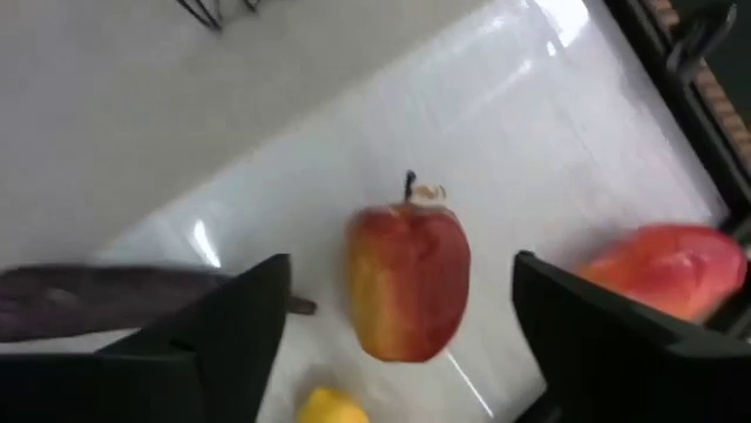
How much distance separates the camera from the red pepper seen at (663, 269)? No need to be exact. about 229 mm
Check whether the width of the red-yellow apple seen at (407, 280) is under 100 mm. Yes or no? yes
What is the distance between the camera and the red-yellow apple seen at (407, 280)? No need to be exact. about 179 mm
